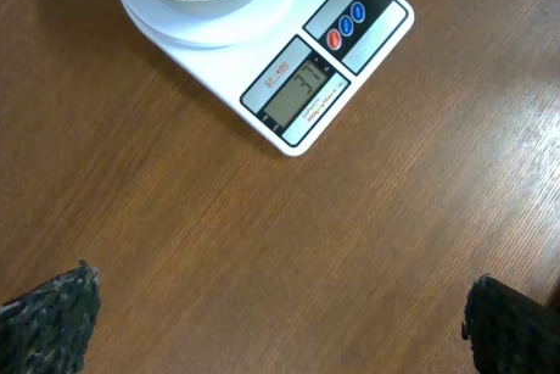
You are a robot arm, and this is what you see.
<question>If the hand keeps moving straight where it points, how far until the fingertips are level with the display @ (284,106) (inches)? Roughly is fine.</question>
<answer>It's 8 inches.</answer>
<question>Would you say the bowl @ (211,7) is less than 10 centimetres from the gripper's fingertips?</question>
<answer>no</answer>
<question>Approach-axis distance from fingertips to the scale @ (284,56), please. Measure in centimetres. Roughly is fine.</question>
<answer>23 centimetres more.</answer>
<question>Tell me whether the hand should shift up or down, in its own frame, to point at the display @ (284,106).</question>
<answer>It's down in the gripper's frame.</answer>
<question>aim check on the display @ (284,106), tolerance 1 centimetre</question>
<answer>no</answer>
